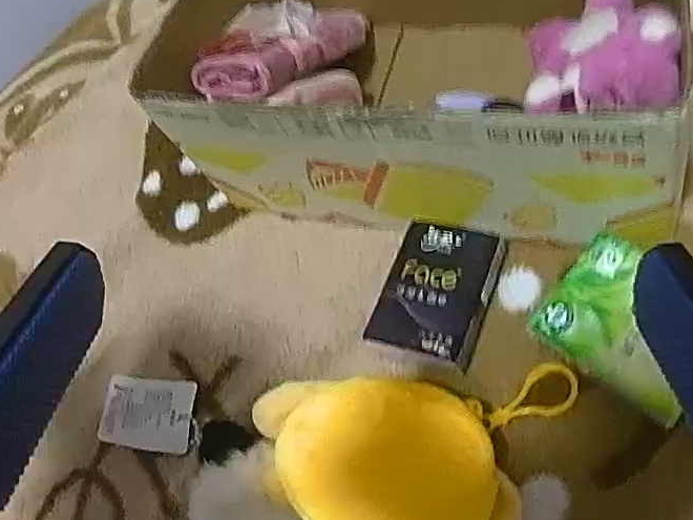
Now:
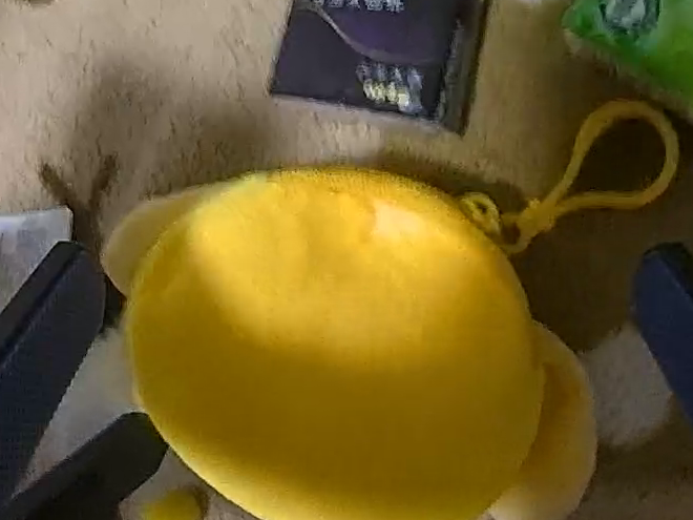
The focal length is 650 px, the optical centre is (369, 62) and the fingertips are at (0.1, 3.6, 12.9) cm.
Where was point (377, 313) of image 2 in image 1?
[418, 447]
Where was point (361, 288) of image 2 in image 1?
[411, 434]
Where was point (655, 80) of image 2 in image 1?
[569, 353]
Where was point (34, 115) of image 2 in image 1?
[169, 318]
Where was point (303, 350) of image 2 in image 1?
[378, 460]
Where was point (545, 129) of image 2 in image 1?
[509, 374]
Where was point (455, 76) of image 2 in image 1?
[467, 341]
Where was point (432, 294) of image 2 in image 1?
[446, 441]
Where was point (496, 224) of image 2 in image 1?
[481, 414]
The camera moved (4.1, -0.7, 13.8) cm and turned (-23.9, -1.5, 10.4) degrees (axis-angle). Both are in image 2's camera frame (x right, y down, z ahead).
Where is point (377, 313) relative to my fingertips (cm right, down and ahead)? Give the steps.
Match in image 1: (418, 447)
Lens distortion: too large to triangulate
Estimated depth ≈ 11.7 cm
Right of the camera ≈ 0.2 cm
Down from the camera ≈ 4.8 cm
From the fingertips = (right, down, depth) − fingertips = (0.2, 4.8, 11.7) − (0.1, 3.6, 12.9) = (0.1, 1.2, -1.2) cm
Between the fingers? yes
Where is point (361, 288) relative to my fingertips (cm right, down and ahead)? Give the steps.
Match in image 1: (411, 434)
Lens distortion: too large to triangulate
Estimated depth ≈ 12.0 cm
Right of the camera = (x − centre x) × depth ÷ focal length = (361 − 369) × 12.0 ÷ 650 = -0.1 cm
Down from the camera = (y − centre y) × depth ÷ focal length = (288 − 62) × 12.0 ÷ 650 = 4.2 cm
From the fingertips = (right, down, depth) − fingertips = (-0.1, 4.2, 12.0) − (0.1, 3.6, 12.9) = (-0.2, 0.6, -0.9) cm
Between the fingers? yes
